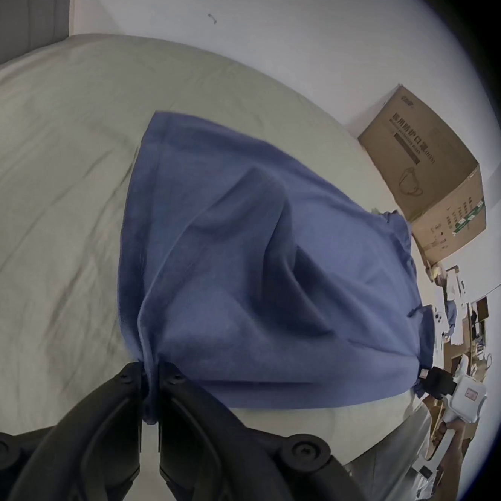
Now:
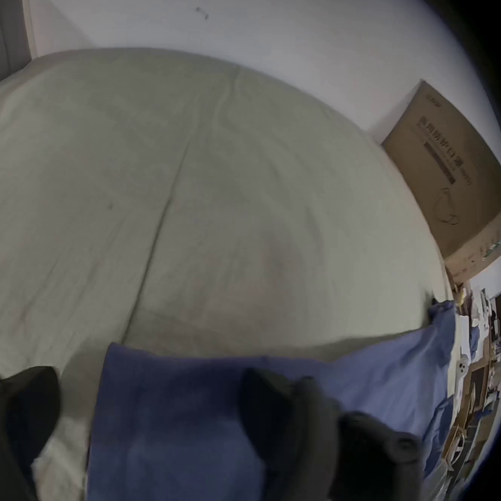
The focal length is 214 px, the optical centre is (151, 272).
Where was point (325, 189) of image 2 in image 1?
[271, 116]
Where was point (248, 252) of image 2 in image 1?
[217, 112]
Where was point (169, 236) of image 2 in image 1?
[180, 100]
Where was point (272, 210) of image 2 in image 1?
[232, 108]
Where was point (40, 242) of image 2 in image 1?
[119, 93]
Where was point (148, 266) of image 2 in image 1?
[170, 104]
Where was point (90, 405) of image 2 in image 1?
[144, 128]
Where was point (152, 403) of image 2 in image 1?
[174, 132]
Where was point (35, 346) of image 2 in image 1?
[117, 113]
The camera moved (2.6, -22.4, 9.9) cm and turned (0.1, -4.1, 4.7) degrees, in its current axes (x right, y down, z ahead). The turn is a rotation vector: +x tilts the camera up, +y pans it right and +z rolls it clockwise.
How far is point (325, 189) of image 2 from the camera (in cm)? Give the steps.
Match in image 1: (271, 116)
Lens distortion: too large to triangulate
Depth by eye ≈ 18.1 cm
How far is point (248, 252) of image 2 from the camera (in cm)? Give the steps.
Match in image 1: (217, 112)
Lens distortion: too large to triangulate
Depth by eye ≈ 13.8 cm
